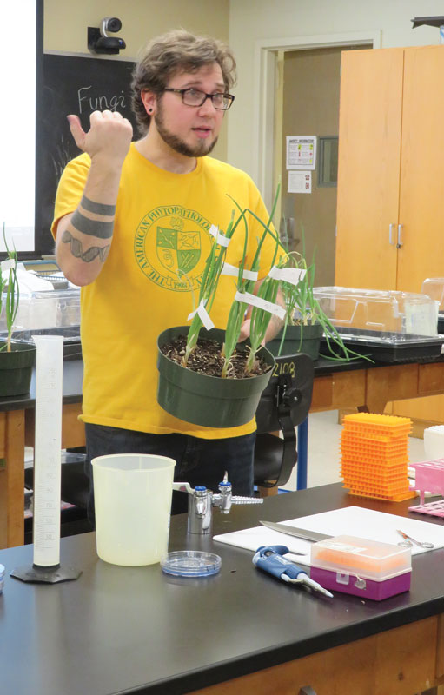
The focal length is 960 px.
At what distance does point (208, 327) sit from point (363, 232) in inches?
163

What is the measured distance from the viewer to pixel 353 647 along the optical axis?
1.13 metres

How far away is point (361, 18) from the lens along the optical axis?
228 inches

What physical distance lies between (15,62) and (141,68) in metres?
3.07

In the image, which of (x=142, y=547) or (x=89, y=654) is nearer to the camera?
(x=89, y=654)

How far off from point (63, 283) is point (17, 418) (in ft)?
3.69

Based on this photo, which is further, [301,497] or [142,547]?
[301,497]

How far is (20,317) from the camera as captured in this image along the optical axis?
9.73 ft

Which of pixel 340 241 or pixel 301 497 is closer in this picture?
pixel 301 497

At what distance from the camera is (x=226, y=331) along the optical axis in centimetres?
158

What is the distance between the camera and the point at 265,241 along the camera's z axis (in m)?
2.06

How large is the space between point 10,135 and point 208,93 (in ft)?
10.3

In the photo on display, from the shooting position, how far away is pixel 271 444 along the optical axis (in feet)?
9.46

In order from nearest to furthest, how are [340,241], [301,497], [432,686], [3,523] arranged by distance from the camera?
[432,686] < [301,497] < [3,523] < [340,241]

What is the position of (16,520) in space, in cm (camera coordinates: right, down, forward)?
(-52, 44, 244)

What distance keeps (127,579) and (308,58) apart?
6064 millimetres

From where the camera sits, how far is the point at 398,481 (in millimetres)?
1646

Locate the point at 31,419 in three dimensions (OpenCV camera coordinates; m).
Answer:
(-0.49, 0.18, 2.47)

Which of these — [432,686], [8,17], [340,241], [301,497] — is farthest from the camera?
[340,241]

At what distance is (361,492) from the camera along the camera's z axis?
167 centimetres

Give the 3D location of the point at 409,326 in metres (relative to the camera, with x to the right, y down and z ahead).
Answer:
(0.64, -0.07, 3.30)

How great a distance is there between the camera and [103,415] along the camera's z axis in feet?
6.21

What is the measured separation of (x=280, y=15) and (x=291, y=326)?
3765 mm
